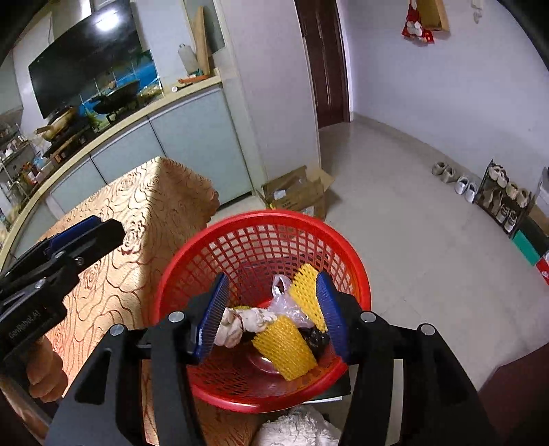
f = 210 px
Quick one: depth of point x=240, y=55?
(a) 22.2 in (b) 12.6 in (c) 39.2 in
(a)

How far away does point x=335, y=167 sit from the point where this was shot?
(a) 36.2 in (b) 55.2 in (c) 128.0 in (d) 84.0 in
(b)

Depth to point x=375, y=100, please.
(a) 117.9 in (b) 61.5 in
(b)

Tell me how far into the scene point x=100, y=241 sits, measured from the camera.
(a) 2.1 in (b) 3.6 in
(b)

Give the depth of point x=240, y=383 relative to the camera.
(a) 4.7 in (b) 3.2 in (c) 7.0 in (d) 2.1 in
(c)

